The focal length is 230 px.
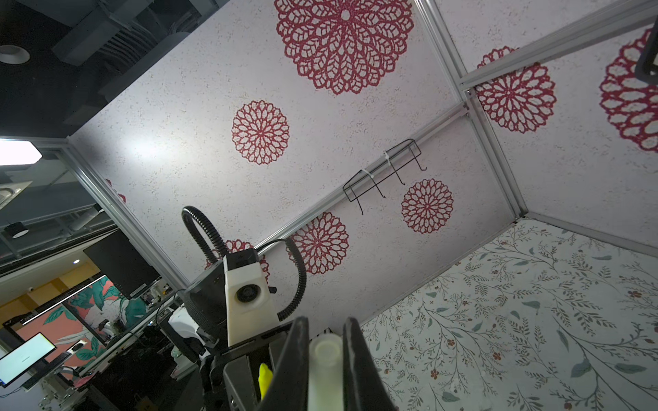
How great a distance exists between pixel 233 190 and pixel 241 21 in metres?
0.44

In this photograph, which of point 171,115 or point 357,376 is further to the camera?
point 171,115

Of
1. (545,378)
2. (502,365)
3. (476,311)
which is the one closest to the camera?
(545,378)

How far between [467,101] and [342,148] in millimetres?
382

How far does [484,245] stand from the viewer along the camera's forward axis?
692mm

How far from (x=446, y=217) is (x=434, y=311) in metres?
0.28

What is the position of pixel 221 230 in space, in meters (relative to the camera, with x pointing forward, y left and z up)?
(0.730, 0.333, -0.092)

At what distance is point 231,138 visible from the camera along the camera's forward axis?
67.9 centimetres

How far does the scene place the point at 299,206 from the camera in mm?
727

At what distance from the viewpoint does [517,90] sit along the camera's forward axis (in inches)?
21.14

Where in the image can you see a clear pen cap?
[324, 355]

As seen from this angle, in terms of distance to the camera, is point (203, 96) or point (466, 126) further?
point (466, 126)

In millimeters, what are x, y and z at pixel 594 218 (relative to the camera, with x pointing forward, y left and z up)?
(535, -625, -41)

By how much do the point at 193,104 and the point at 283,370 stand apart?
0.76m

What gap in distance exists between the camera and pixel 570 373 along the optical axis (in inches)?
14.55

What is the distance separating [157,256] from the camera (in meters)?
0.72

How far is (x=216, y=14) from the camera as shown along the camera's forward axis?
0.62 meters

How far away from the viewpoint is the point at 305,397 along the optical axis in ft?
0.21
